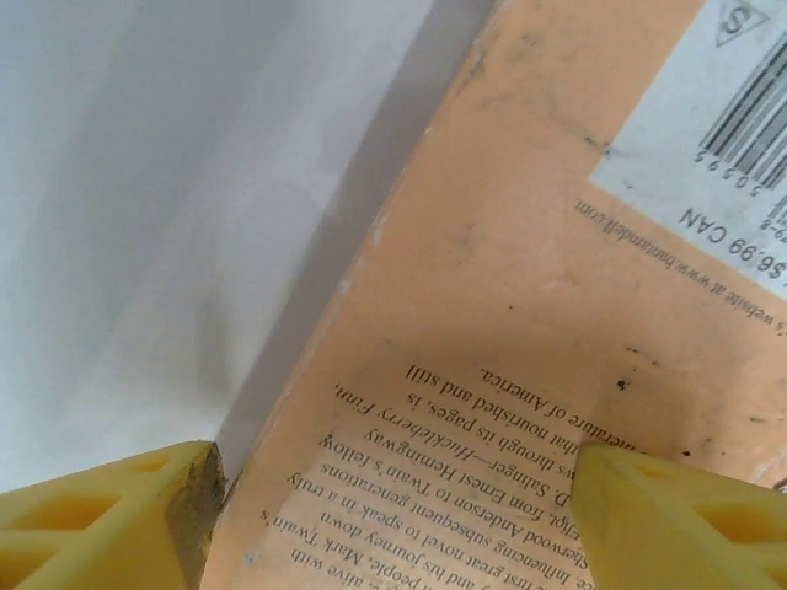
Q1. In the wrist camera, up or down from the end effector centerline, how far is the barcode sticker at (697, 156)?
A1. up by 2.3 inches

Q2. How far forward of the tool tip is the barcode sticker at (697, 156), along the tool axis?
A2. 0.4 inches

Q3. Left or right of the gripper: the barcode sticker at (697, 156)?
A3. right

